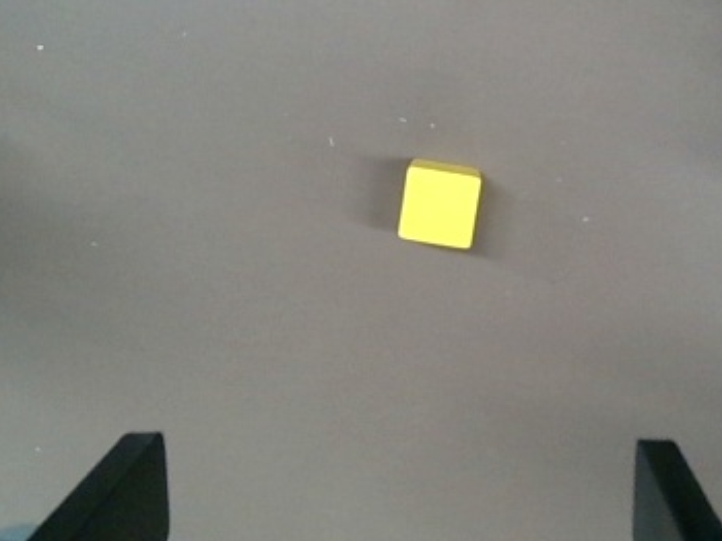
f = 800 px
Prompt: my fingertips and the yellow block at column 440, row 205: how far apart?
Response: approx. 37.6 centimetres

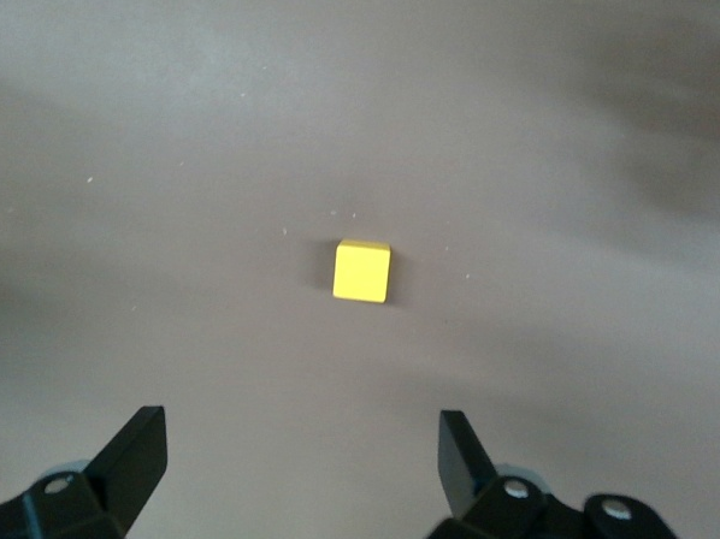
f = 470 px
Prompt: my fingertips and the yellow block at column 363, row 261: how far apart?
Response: approx. 28.0 centimetres

